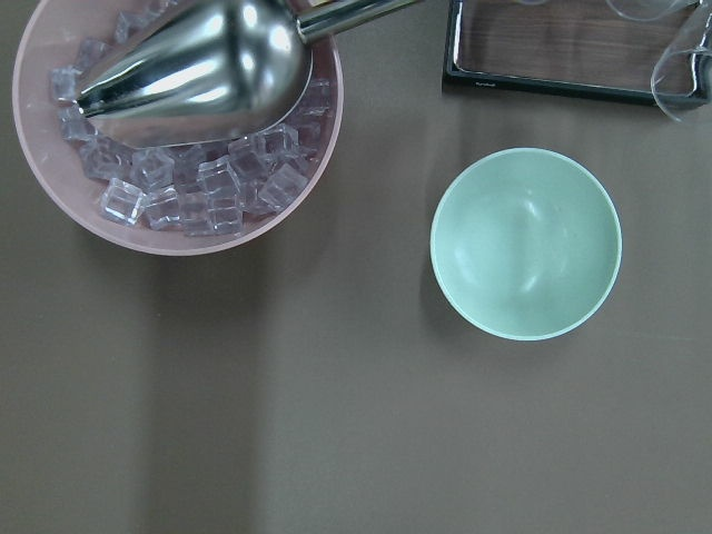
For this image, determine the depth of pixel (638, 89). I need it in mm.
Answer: Its depth is about 417 mm.
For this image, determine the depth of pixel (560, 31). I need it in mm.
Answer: Its depth is about 418 mm.
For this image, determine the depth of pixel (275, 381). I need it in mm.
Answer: Its depth is about 408 mm.
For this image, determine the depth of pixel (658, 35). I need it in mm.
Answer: Its depth is about 421 mm.
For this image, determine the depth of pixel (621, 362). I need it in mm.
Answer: Its depth is about 419 mm.
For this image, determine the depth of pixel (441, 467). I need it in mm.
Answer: Its depth is about 412 mm.
